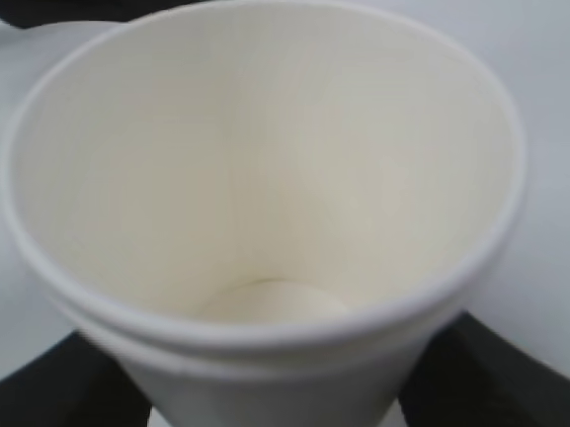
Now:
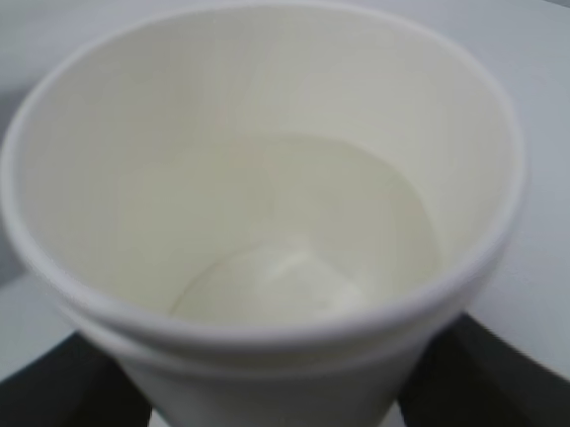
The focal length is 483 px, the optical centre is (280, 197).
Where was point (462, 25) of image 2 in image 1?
out of view
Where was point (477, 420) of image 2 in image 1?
on the gripper
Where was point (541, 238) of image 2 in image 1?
out of view
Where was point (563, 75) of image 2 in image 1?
out of view
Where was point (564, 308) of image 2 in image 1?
out of view
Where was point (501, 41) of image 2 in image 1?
out of view
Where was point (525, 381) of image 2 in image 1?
on the gripper
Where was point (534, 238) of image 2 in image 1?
out of view
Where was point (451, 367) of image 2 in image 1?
on the gripper
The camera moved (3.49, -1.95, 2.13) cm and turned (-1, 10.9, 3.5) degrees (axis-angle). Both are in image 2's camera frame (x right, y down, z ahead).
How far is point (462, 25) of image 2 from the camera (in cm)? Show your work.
In image 1: out of view, so can't triangulate
Depth ~ 34.3 cm
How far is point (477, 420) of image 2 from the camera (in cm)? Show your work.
In image 1: it moves with the camera, so can't triangulate
Depth ~ 7.2 cm
